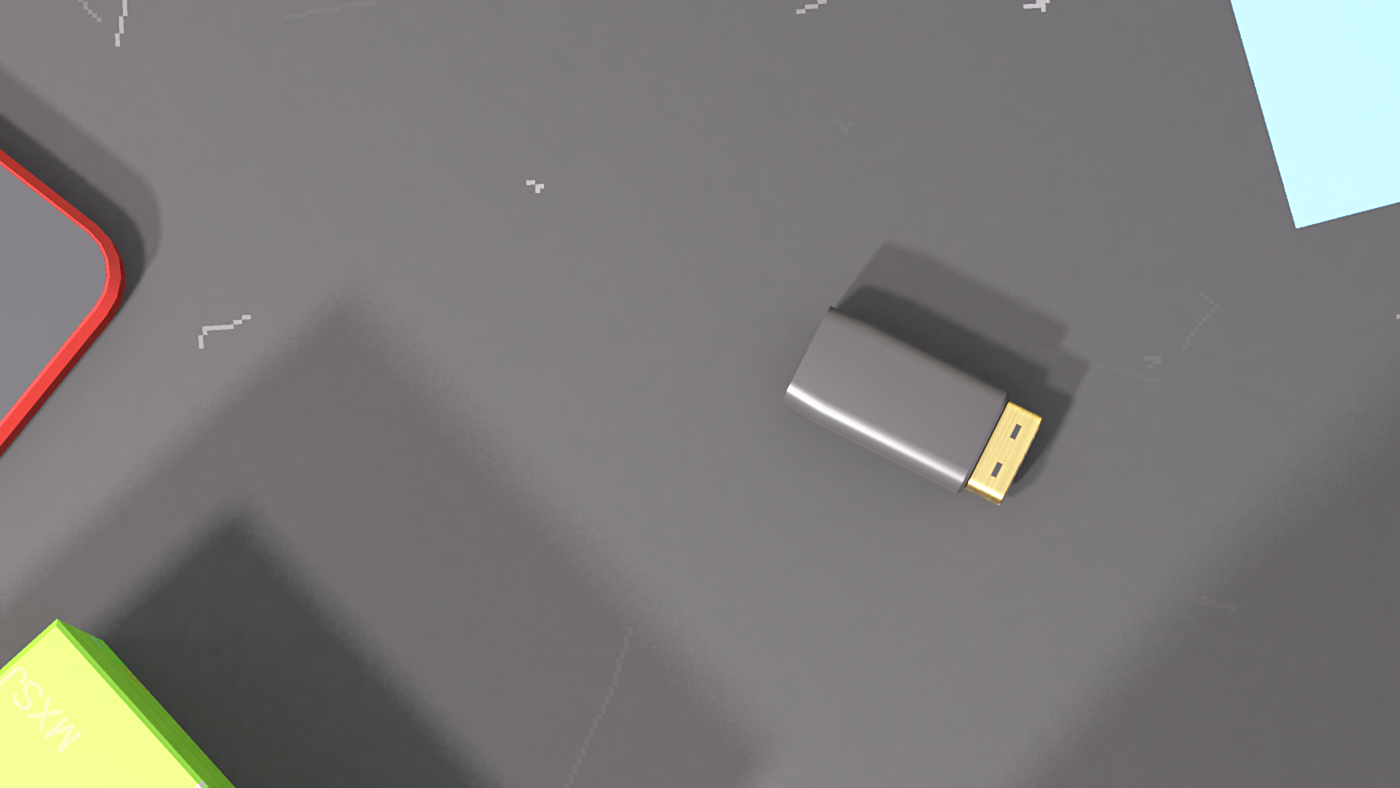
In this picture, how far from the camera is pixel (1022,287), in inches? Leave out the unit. 23.3
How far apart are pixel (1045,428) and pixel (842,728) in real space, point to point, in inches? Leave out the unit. 2.2
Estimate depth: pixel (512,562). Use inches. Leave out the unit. 23.1
